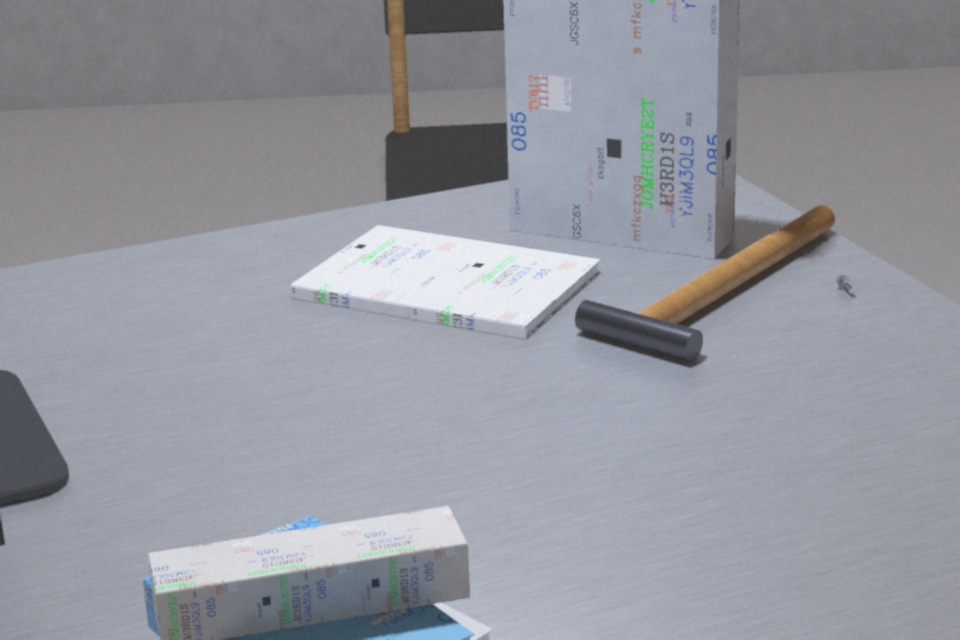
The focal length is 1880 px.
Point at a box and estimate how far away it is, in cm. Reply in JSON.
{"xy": [309, 576], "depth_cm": 107.5}
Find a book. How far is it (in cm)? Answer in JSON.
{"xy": [448, 280], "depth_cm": 167.0}
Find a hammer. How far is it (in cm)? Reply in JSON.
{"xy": [699, 293], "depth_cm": 160.4}
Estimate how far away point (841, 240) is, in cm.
175.9
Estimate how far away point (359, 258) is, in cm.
172.5
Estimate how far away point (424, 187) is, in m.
3.025
